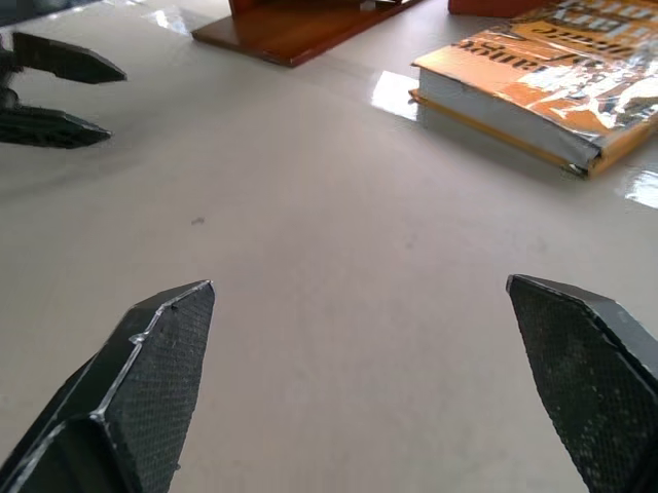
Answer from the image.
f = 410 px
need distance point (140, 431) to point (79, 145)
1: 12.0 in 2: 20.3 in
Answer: 1: 12.0 in
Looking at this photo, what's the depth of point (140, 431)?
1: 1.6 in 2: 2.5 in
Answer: 2: 2.5 in
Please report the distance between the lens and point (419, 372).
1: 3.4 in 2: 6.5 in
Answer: 2: 6.5 in
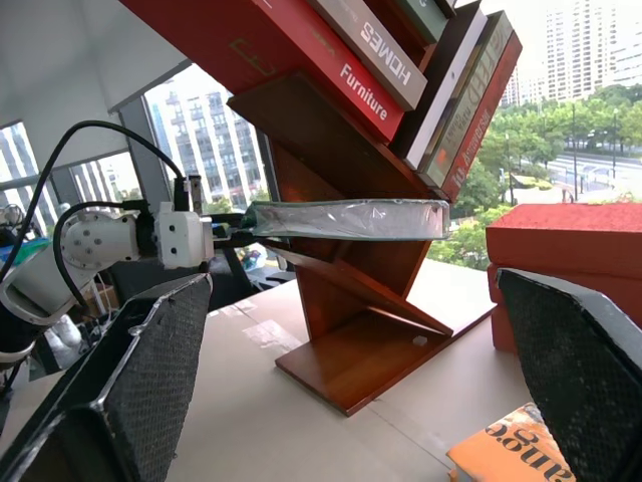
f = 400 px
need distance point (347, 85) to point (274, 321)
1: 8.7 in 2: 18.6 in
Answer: 2: 18.6 in
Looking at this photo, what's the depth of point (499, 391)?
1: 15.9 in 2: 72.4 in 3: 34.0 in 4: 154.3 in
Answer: 1: 15.9 in
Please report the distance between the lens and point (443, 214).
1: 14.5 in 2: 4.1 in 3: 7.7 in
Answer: 1: 14.5 in
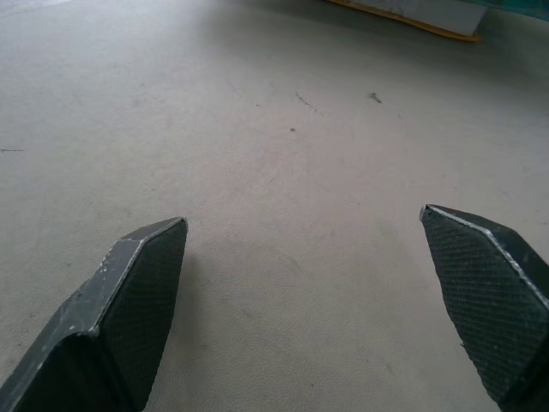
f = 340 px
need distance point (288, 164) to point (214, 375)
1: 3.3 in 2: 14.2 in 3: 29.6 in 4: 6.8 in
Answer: 1: 3.3 in
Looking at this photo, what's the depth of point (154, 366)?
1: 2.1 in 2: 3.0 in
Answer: 2: 3.0 in
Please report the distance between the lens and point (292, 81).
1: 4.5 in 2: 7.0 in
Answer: 2: 7.0 in
